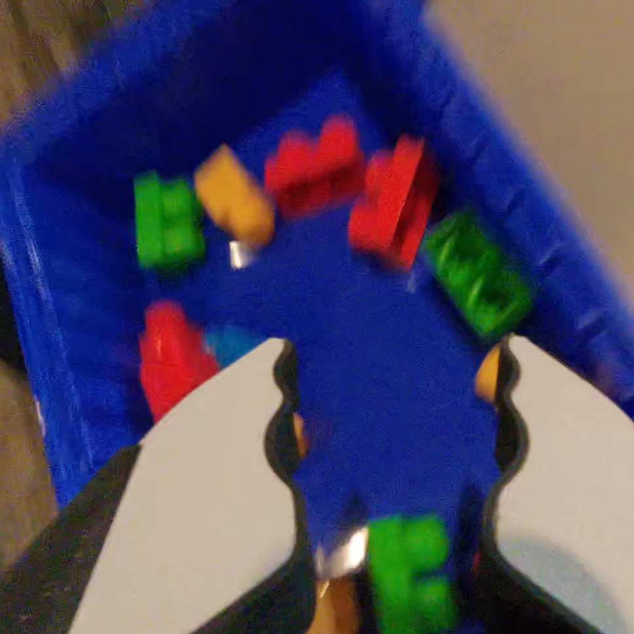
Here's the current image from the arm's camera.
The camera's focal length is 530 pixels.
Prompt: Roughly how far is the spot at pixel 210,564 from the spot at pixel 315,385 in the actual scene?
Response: ~10.6in

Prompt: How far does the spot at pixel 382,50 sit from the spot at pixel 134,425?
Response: About 10.2in.

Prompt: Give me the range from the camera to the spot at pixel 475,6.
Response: That's 14.9in.

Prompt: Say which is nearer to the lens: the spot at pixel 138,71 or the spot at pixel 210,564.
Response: That would be the spot at pixel 210,564.

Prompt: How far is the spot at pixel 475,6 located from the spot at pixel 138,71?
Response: Somewhere around 8.9in.

